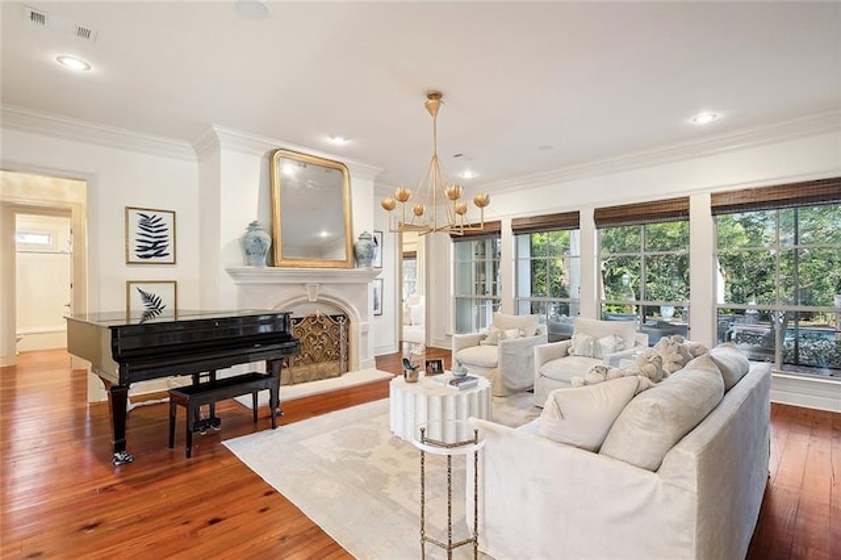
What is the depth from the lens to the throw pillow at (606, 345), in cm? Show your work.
Edges: (593, 350), (624, 342)
Real size parallel to the image plane ≈ 31.7 cm
Size in pixels = √((624 − 593)² + (350 − 342)²) = 32 px
Focal length ≈ 410 px
Distance = focal length × real size ÷ size in pixels = 410 × 31.7 ÷ 32 = 406.2 cm
